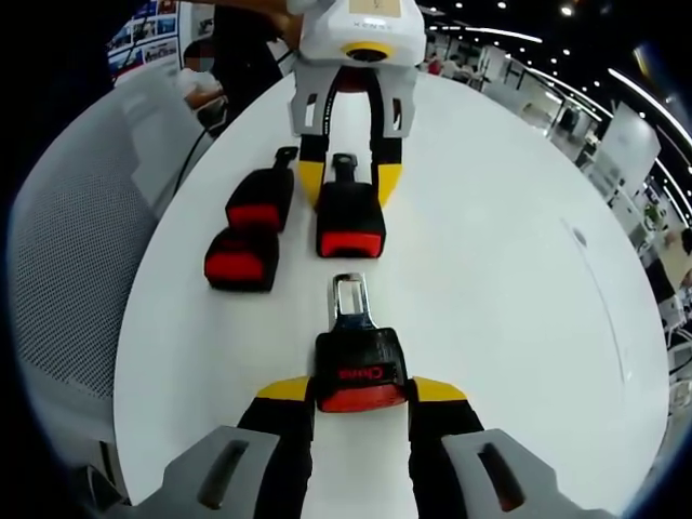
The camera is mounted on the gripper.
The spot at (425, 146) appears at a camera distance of 314 millimetres.
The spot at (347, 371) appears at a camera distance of 111 millimetres.
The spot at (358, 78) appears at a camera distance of 152 millimetres.
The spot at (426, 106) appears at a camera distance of 462 millimetres.
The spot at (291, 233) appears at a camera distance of 195 millimetres.
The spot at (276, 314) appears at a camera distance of 155 millimetres.
